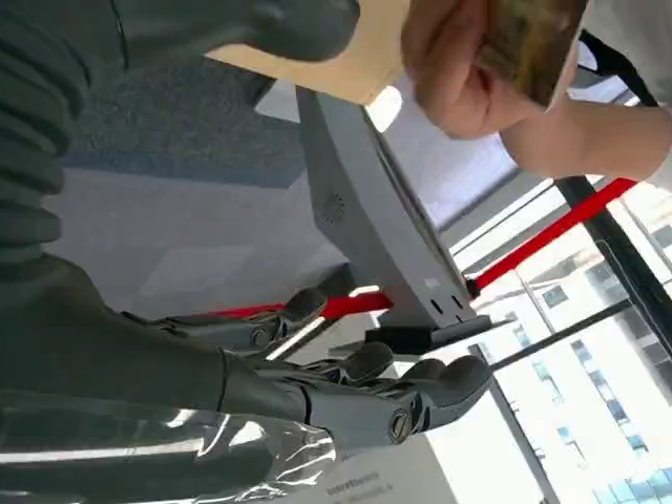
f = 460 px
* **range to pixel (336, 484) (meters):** 3.2
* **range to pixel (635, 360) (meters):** 3.0
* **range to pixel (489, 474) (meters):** 2.9
